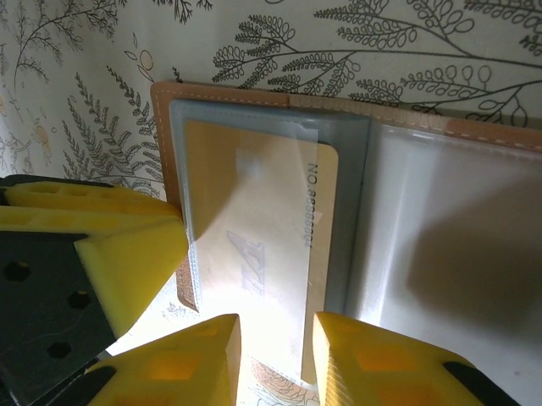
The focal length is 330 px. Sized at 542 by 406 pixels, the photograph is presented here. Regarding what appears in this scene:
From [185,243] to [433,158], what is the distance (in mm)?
88

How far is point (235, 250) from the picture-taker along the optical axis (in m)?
0.112

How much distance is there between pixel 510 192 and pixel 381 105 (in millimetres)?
35

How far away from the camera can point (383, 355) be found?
0.071 m

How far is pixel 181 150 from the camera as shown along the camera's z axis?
11.2cm

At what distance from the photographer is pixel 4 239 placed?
0.275 ft

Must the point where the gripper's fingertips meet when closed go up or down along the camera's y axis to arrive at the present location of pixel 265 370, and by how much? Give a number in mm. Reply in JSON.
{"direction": "down", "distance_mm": 44}

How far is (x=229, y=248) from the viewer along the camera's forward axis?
114 mm

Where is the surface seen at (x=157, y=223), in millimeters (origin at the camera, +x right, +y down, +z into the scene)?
(-40, 7, 114)

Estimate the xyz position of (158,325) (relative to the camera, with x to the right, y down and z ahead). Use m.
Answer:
(-0.072, 0.077, 0.206)

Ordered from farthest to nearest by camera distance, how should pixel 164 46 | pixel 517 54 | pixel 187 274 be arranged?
pixel 187 274 > pixel 164 46 > pixel 517 54

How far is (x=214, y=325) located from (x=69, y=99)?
0.502ft

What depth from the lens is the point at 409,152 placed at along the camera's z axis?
0.079 meters

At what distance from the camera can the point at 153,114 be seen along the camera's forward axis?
0.444ft

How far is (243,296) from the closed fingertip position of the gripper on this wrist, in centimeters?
2.8

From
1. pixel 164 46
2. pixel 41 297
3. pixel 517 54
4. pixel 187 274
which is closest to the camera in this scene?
pixel 517 54

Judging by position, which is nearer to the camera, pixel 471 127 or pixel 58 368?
pixel 471 127

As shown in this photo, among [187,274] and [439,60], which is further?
[187,274]

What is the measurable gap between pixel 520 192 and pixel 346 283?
0.163ft

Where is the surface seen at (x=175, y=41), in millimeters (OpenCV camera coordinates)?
(-34, -56, 114)

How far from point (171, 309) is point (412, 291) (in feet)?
0.468

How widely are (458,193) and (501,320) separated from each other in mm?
33

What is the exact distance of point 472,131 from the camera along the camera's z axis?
7.0 centimetres

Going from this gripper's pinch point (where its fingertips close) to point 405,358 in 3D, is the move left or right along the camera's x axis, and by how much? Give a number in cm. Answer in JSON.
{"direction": "right", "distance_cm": 2.6}

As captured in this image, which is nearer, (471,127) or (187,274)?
(471,127)

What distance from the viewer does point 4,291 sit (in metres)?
0.087

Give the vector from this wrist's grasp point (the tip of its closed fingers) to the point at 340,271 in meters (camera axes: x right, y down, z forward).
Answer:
(0.018, -0.016, 0.001)
